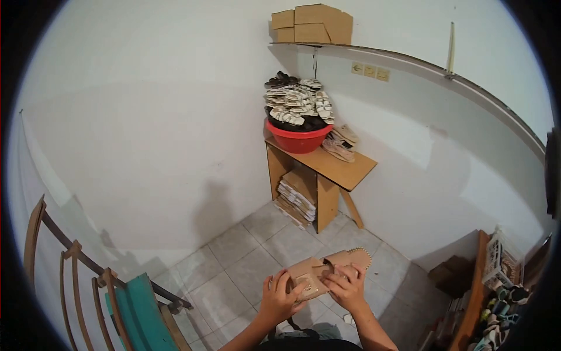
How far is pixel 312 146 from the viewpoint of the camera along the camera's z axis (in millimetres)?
1262

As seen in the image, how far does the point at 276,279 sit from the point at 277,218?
1343mm

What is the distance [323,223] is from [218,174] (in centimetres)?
94.9

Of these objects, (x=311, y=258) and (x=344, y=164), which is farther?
(x=344, y=164)

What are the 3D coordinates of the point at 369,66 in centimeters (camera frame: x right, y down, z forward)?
(50.5, -63.8, 85.4)

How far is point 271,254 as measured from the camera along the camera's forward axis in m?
1.40

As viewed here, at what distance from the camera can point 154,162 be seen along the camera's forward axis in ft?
3.95

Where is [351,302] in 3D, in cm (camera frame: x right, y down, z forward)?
(14.4, 27.7, 29.5)

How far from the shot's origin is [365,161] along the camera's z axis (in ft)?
3.71

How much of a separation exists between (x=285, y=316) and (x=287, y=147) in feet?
3.48

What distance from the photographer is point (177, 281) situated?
111.2 centimetres

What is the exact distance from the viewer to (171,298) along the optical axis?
83.0 centimetres

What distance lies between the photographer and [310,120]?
1.08 metres

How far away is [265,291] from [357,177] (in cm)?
88.3

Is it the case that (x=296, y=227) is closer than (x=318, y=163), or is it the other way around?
(x=318, y=163)

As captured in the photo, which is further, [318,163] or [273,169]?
[273,169]

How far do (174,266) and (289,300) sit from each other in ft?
4.84

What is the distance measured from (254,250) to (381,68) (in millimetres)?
1641

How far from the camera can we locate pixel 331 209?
1.49m

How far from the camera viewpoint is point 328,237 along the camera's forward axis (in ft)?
4.85

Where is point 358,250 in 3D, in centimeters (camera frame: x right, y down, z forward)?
(18.1, 19.0, 38.8)
